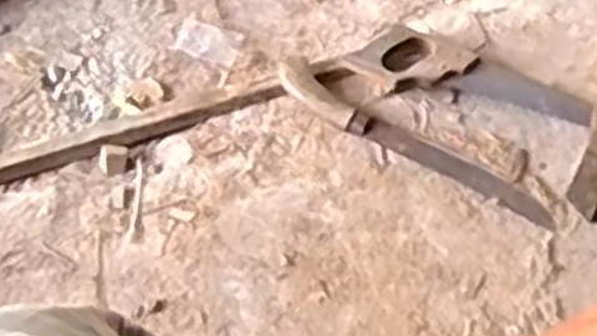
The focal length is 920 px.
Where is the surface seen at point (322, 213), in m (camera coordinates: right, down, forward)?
(0.027, 0.050, 1.059)

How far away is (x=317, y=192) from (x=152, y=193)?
0.643ft

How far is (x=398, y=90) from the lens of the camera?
43.28 inches

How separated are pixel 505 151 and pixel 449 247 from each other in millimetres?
142

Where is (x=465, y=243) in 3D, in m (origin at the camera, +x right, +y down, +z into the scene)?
(0.184, 0.081, 1.032)

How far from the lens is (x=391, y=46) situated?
113.5cm

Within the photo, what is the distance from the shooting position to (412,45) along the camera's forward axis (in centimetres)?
114.0

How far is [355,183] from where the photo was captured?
1.077m

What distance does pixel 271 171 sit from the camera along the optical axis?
1.094 m

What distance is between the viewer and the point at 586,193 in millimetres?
1002

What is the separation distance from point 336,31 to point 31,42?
428 mm

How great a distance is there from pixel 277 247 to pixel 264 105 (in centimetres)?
20.4

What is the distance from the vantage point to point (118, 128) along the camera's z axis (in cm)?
114.7

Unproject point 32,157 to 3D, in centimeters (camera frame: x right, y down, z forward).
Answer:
(-32.8, -1.4, 113.3)

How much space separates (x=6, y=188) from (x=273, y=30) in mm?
410

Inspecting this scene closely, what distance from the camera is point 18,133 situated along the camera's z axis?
1.169m

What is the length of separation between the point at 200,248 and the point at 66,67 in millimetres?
360

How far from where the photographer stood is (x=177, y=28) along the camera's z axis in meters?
1.264
